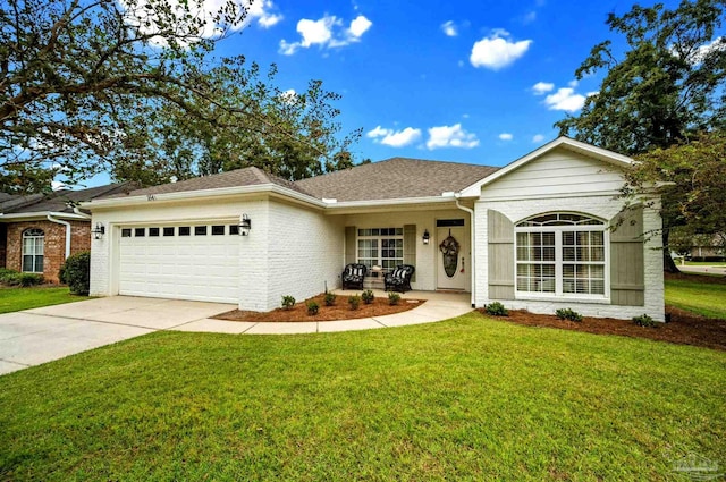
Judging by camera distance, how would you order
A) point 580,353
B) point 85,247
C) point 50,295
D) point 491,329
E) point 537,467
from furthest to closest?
point 85,247
point 50,295
point 491,329
point 580,353
point 537,467

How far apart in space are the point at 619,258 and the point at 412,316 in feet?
14.8

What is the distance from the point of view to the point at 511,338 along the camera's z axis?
5.11 meters

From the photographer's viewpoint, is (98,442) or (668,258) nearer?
(98,442)

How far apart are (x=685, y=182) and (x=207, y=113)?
283 inches

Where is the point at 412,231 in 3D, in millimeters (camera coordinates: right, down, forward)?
(1678, -309, 10391)

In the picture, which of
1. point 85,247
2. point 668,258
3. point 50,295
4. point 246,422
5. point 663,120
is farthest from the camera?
point 668,258

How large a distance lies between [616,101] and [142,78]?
19.8m

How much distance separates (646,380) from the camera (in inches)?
142

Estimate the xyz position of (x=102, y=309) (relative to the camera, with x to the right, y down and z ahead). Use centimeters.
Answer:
(-629, 165, 739)

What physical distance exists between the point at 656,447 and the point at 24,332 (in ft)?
29.3

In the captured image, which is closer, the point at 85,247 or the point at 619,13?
the point at 85,247

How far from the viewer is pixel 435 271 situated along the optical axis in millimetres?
10297

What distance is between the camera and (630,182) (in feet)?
19.1

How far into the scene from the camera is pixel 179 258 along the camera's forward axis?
27.9 feet

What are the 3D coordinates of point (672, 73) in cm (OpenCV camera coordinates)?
(1493, -811, 1476)

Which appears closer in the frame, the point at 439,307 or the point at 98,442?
the point at 98,442

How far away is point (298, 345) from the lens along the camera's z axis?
477 cm

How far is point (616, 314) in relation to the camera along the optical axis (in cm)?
651

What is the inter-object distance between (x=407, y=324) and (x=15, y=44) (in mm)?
6002

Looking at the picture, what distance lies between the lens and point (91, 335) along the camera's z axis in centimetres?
536

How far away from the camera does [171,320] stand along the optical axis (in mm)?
6363

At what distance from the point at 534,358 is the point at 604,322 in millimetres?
3236
